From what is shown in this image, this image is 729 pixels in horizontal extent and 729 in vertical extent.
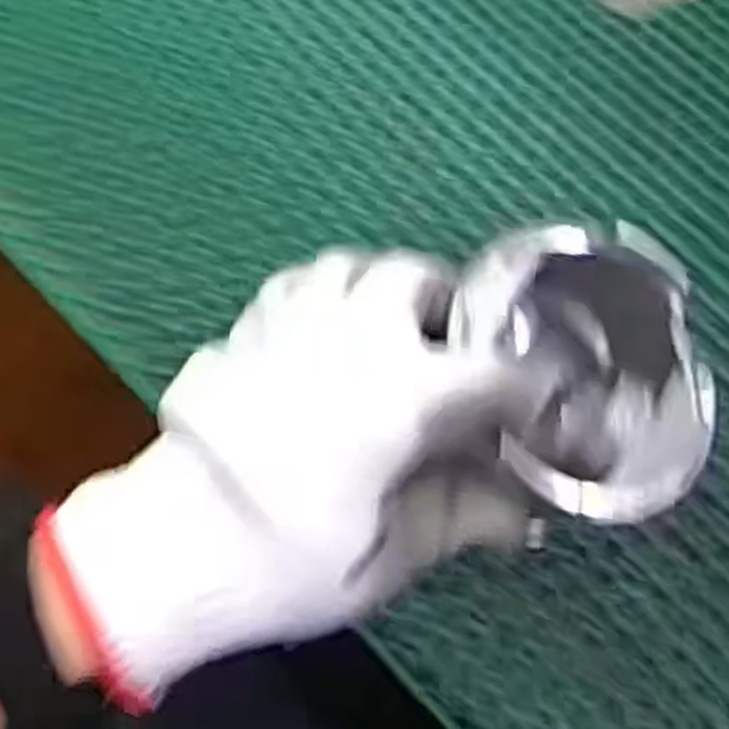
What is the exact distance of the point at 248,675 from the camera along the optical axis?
584mm

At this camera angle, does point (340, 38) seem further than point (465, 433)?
Yes

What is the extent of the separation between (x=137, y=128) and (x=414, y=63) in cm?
13.2

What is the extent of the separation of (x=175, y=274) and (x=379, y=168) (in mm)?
102

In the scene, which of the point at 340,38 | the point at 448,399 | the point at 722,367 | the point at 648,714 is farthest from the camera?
the point at 340,38

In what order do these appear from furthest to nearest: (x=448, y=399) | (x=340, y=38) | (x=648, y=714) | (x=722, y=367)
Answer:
(x=340, y=38), (x=722, y=367), (x=648, y=714), (x=448, y=399)

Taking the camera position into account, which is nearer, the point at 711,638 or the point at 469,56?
the point at 711,638

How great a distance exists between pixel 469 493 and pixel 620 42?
0.269m

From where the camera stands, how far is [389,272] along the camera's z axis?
0.316 meters

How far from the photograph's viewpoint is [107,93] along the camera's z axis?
1.473 feet

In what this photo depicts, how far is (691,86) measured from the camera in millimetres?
474

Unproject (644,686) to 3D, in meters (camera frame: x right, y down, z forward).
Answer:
(0.098, 0.112, 0.387)

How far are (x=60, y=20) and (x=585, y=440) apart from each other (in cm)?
30.4

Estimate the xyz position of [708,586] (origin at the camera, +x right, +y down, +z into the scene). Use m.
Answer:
(0.127, 0.080, 0.400)

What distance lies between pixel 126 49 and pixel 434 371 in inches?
9.92

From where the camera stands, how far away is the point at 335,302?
1.041 ft

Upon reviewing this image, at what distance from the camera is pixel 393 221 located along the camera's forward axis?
43.4 centimetres

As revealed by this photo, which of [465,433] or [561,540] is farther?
[561,540]

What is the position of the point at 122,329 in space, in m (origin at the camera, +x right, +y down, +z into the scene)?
(-0.099, -0.015, 0.413)

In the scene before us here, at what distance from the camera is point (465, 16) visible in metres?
0.476

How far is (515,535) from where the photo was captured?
32.6 cm

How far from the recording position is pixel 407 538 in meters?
0.307

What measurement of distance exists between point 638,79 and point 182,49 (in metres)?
0.215
